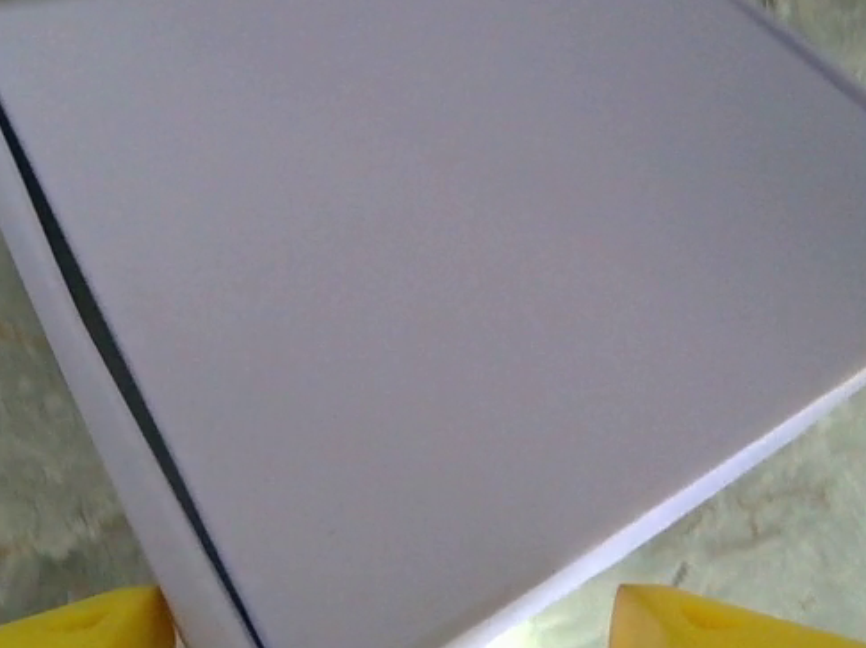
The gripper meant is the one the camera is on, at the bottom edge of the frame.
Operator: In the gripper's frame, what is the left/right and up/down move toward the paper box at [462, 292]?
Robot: right 1.1 centimetres, up 3.4 centimetres
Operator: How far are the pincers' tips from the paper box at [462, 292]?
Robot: roughly 5.1 centimetres
